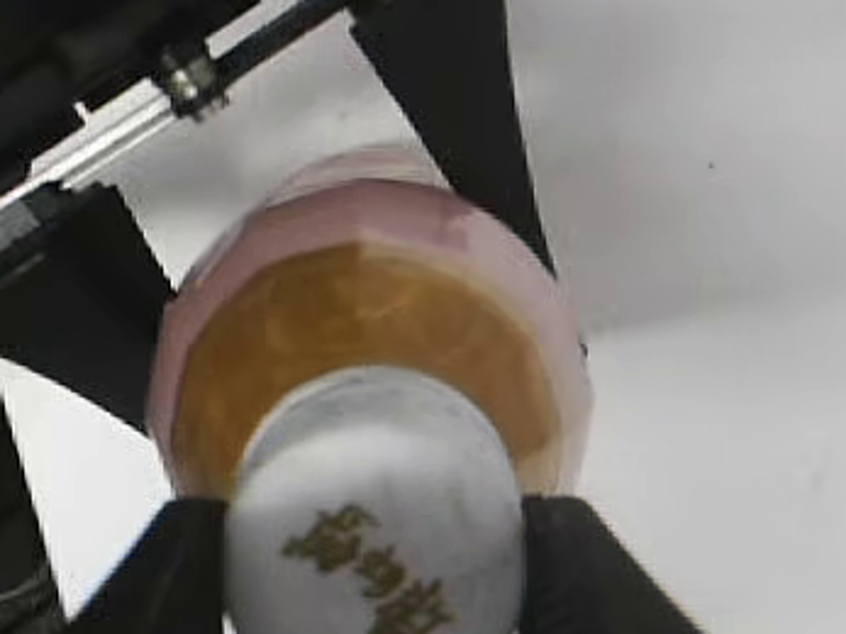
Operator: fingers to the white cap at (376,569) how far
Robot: approximately 20mm
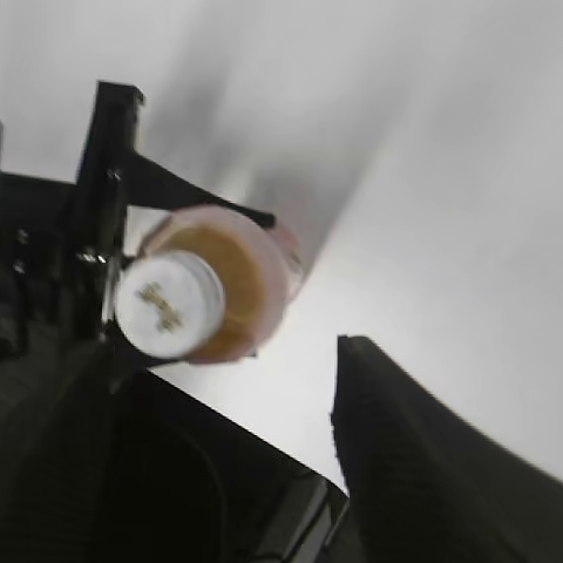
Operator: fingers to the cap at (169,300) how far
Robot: approximately 47mm
